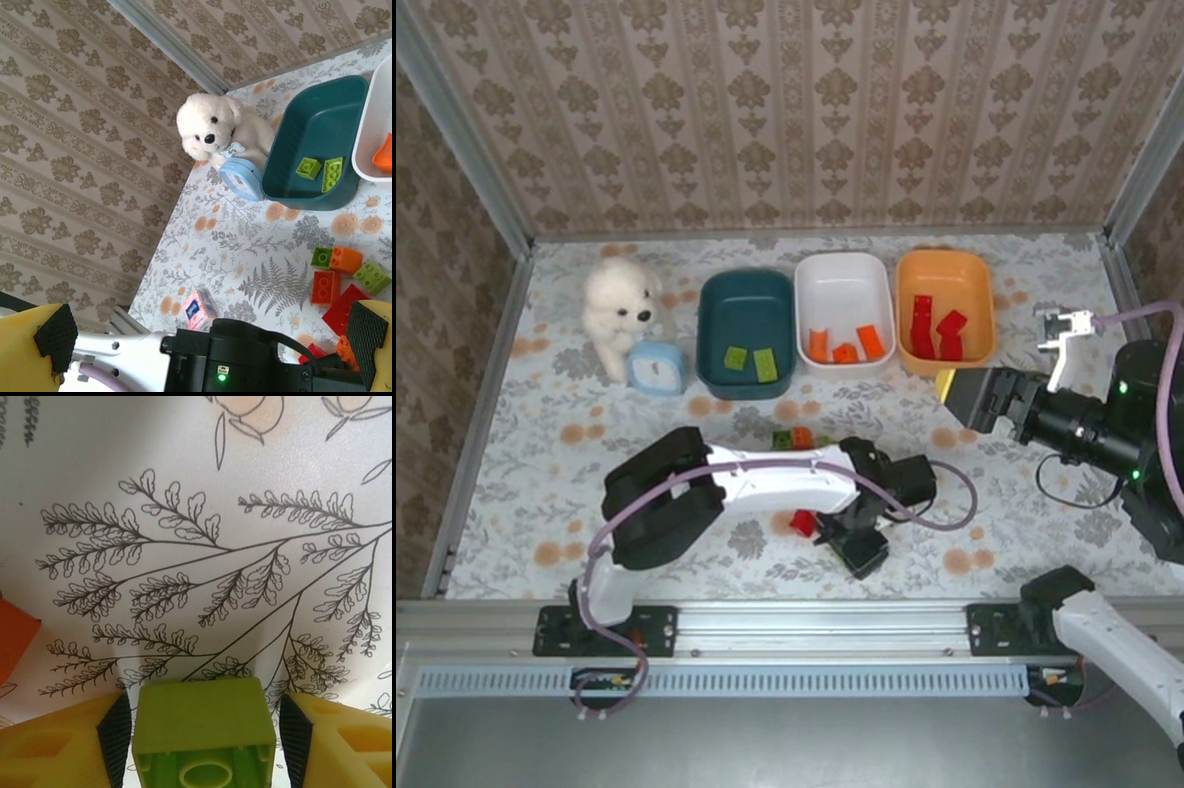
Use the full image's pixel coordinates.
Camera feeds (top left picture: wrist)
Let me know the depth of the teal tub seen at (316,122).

Its depth is about 0.63 m.

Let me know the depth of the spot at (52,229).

Its depth is about 0.78 m.

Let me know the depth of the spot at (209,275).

Its depth is about 0.67 m.

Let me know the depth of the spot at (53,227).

Its depth is about 0.78 m.

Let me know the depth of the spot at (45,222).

Its depth is about 0.77 m.

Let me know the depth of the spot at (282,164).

Its depth is about 0.61 m.

